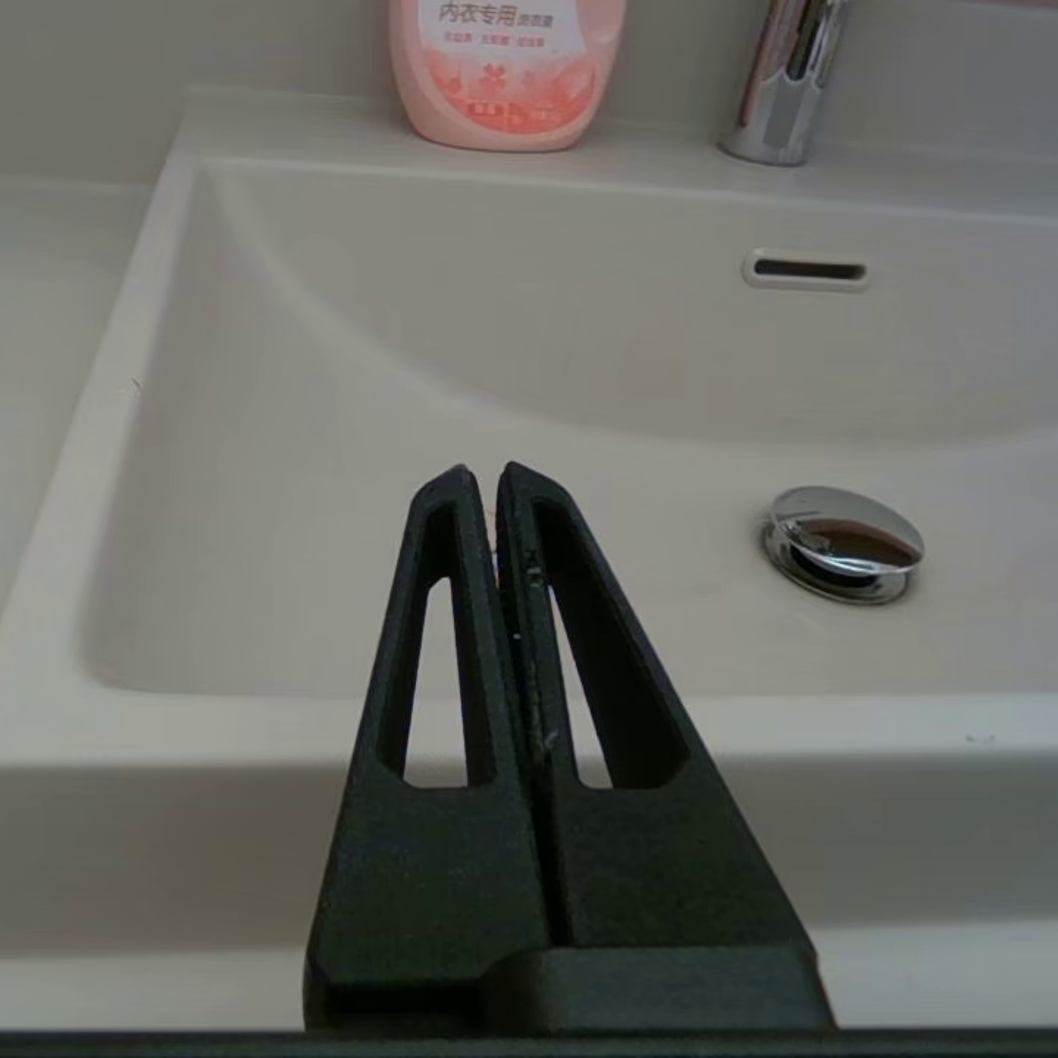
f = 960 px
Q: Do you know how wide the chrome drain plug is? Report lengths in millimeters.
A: 62 millimeters
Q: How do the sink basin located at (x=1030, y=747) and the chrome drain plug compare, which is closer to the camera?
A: the sink basin
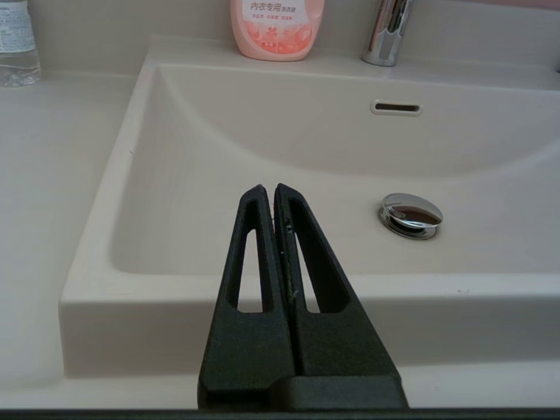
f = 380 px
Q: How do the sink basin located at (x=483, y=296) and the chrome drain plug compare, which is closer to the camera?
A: the sink basin
